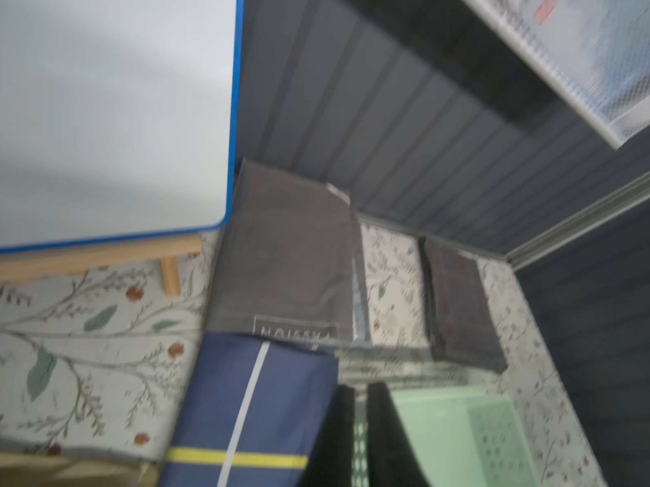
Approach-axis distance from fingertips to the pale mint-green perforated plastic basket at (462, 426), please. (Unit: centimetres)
20.1 centimeters
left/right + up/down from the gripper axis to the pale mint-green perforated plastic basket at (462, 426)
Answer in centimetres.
right: 16.7 centimeters, down: 35.3 centimeters
